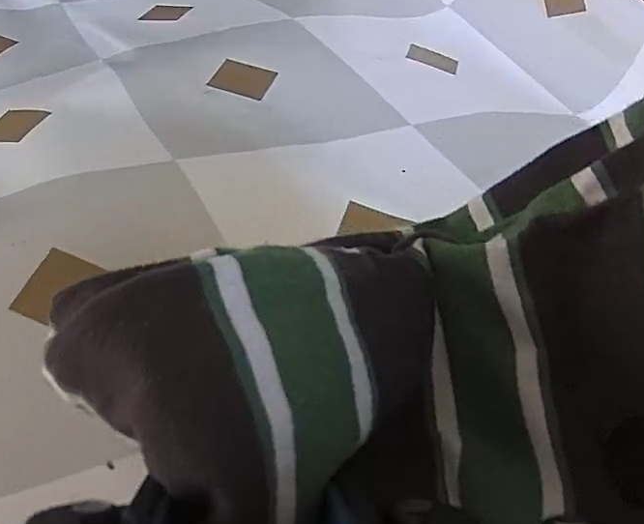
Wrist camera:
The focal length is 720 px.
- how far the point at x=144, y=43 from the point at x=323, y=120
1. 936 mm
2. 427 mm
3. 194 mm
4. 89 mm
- 3. 194 mm
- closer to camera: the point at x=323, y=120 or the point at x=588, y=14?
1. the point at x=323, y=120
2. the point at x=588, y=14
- 1. the point at x=323, y=120
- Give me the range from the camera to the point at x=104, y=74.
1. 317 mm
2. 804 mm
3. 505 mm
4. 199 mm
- 3. 505 mm
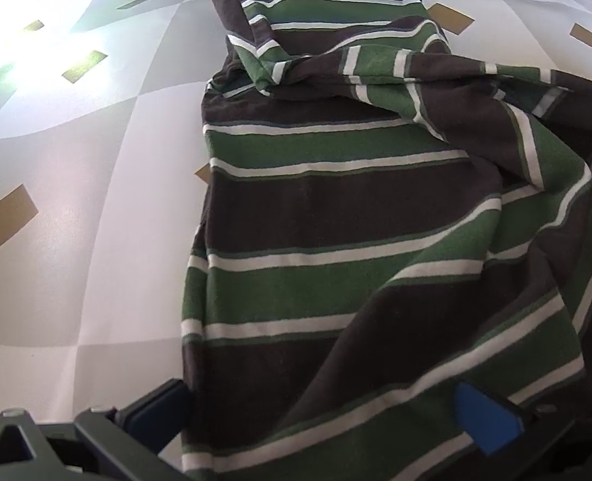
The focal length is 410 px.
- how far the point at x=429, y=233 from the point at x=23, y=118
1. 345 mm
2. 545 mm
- 1. 345 mm
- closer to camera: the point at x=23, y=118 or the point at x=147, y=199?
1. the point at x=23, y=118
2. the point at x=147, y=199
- 2. the point at x=147, y=199
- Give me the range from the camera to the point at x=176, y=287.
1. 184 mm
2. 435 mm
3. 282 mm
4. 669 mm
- 1. 184 mm
